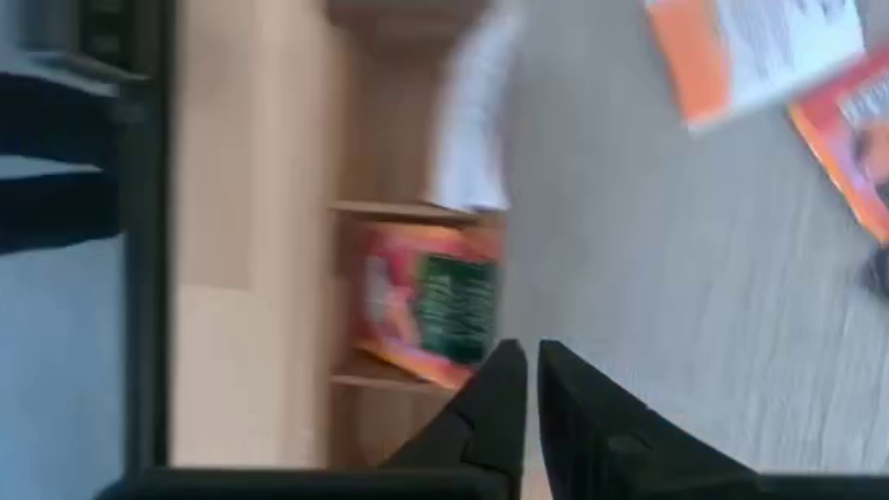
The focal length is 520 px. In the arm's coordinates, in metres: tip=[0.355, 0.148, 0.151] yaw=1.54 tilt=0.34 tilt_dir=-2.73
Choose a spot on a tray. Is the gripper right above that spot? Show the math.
Tray: at (402, 211)
Spot straight below the gripper: (546, 312)
Gap right in the image ≈ -0.060 m
Gap up in the image ≈ 0.047 m
Image right, in the arm's axes = (cos(yaw), sin(yaw)) = (cos(1.54), sin(1.54)) = (0.031, 1.000)
Image up, in the arm's axes = (-sin(yaw), cos(yaw)) = (-1.000, 0.031)
Move = gap right × image right + gap up × image up = -0.060 × (0.031, 1.000) + 0.047 × (-1.000, 0.031) = (-0.049, -0.059) m
Target = tip + move = (0.355, 0.148) + (-0.049, -0.059) = (0.306, 0.089) m
Distance to move = √((-0.049)² + (-0.059)²) = 0.077 m
Lined up (within 0.02 m)? 0.077 ≥ 0.02, so no
